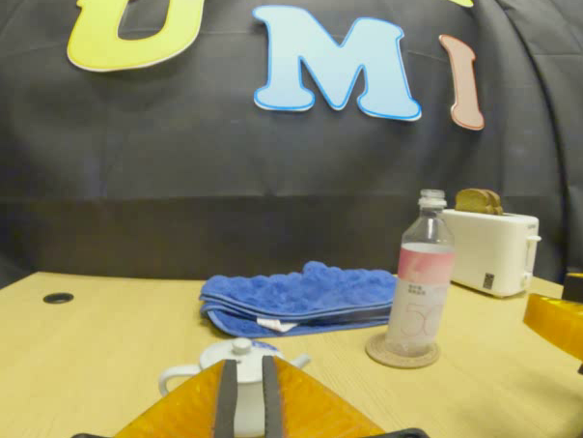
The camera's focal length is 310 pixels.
Depth estimate for pixel (486, 338), please.

335 millimeters.

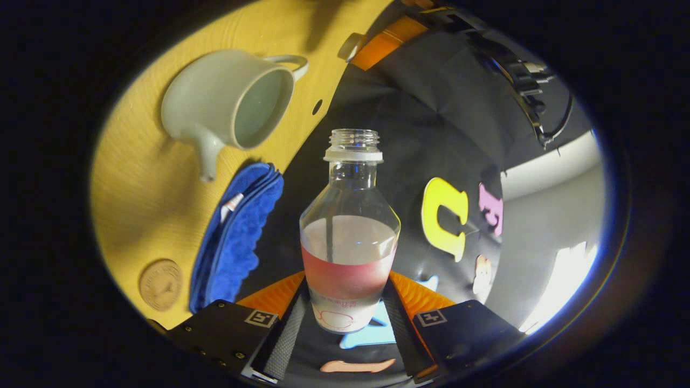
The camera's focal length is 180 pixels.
Depth estimate for pixel (402, 250), please.

465 millimeters.

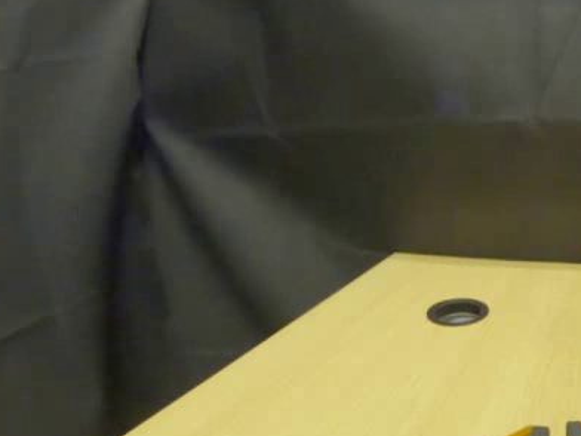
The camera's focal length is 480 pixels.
Depth estimate for pixel (485, 251), please.

520 millimeters.

